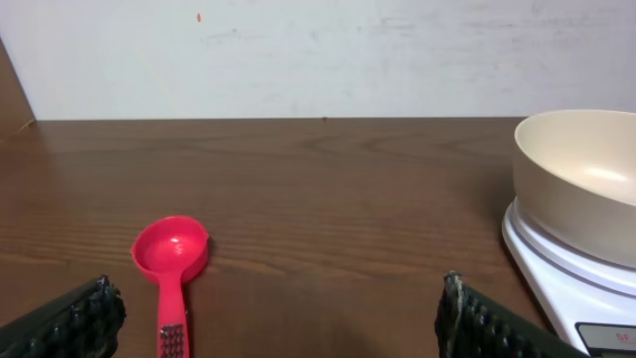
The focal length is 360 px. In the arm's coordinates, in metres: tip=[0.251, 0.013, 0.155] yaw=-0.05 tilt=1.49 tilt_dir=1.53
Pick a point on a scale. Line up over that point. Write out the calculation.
Scale: pixel (584, 286)
Going straight down, the gripper lands: below the picture
Offset right in the picture ~ 0.214 m
Offset up in the picture ~ 0.121 m
Picture right, in the arm's axes = (cos(yaw), sin(yaw)) = (cos(-0.05), sin(-0.05)) = (0.999, -0.050)
Picture up, in the arm's axes = (-sin(yaw), cos(yaw)) = (0.050, 0.999)
Move = offset right * picture right + offset up * picture up = 0.214 * (0.999, -0.050) + 0.121 * (0.050, 0.999) = (0.220, 0.110) m
Target = tip + move = (0.251, 0.013) + (0.220, 0.110) = (0.471, 0.123) m
Distance to move = sqrt(0.220**2 + 0.110**2) = 0.246 m
Lined up already (within 0.02 m)? 0.246 >= 0.02, so no
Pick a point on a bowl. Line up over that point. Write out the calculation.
Bowl: pixel (576, 144)
Going straight down, the gripper lands: below the picture
Offset right in the picture ~ 0.274 m
Offset up in the picture ~ 0.245 m
Picture right, in the arm's axes = (cos(yaw), sin(yaw)) = (cos(-0.05), sin(-0.05)) = (0.999, -0.050)
Picture up, in the arm's axes = (-sin(yaw), cos(yaw)) = (0.050, 0.999)
Move = offset right * picture right + offset up * picture up = 0.274 * (0.999, -0.050) + 0.245 * (0.050, 0.999) = (0.286, 0.231) m
Target = tip + move = (0.251, 0.013) + (0.286, 0.231) = (0.537, 0.244) m
Distance to move = sqrt(0.286**2 + 0.231**2) = 0.368 m
Lined up already (within 0.02 m)? 0.368 >= 0.02, so no
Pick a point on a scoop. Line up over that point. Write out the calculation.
Scoop: pixel (169, 251)
Going straight down, the gripper lands: below the picture
Offset right in the picture ~ -0.116 m
Offset up in the picture ~ 0.190 m
Picture right, in the arm's axes = (cos(yaw), sin(yaw)) = (cos(-0.05), sin(-0.05)) = (0.999, -0.050)
Picture up, in the arm's axes = (-sin(yaw), cos(yaw)) = (0.050, 0.999)
Move = offset right * picture right + offset up * picture up = -0.116 * (0.999, -0.050) + 0.190 * (0.050, 0.999) = (-0.106, 0.196) m
Target = tip + move = (0.251, 0.013) + (-0.106, 0.196) = (0.145, 0.209) m
Distance to move = sqrt((-0.106)**2 + 0.196**2) = 0.223 m
Lined up already (within 0.02 m)? 0.223 >= 0.02, so no
